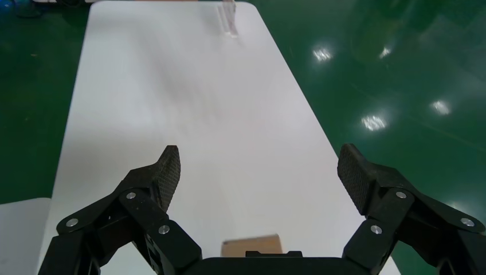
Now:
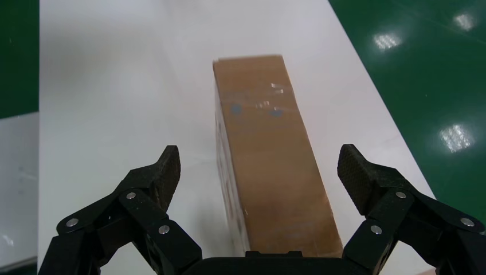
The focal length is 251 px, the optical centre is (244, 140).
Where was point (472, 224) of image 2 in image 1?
on the gripper
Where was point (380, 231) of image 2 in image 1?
on the gripper
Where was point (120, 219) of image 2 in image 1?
on the gripper
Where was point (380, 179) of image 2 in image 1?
on the gripper
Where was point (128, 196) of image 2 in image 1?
on the gripper
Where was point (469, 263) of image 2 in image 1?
on the gripper
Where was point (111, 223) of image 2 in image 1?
on the gripper
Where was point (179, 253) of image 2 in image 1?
on the gripper
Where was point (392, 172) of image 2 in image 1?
on the gripper
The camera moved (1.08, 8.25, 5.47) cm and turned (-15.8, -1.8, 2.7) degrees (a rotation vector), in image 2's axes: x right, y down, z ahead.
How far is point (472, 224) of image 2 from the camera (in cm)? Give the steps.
Same point in image 1: it moves with the camera, so can't triangulate
Depth by eye ~ 8.7 cm
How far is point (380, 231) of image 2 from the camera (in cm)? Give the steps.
Same point in image 1: it moves with the camera, so can't triangulate
Depth by eye ~ 8.0 cm
